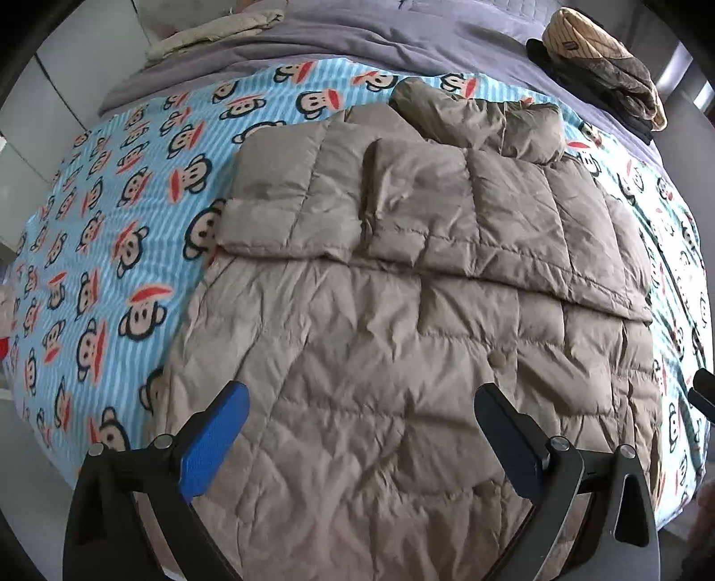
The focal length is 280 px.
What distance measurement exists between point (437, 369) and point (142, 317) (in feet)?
1.002

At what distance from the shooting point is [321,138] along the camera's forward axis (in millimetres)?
254

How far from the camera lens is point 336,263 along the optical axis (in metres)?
0.226

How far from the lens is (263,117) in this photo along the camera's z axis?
323mm

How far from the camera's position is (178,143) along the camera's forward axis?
317mm

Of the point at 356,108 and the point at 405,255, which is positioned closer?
the point at 405,255

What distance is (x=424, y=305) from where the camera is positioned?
214mm

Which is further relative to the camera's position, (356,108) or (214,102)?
(214,102)

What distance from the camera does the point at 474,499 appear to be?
0.508ft

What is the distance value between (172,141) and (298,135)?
274 millimetres

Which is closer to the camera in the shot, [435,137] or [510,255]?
[510,255]

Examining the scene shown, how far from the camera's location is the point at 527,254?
0.670 ft

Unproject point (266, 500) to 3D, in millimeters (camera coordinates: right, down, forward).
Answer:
(-69, 145, 157)

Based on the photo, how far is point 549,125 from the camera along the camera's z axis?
0.227 m

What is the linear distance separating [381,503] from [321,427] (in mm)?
73

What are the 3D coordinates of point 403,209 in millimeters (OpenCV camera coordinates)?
(38, -84, 228)

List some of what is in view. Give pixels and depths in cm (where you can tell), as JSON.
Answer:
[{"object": "puffy sleeve", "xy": [482, 120], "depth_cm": 24.4}, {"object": "blue striped blanket", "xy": [111, 232]}, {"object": "grey sheet", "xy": [357, 40]}]

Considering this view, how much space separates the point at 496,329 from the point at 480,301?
2.7cm
